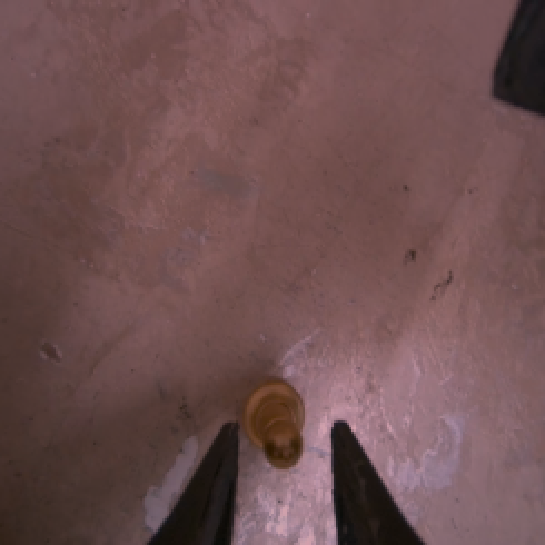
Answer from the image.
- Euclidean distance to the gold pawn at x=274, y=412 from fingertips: 1.8 cm.
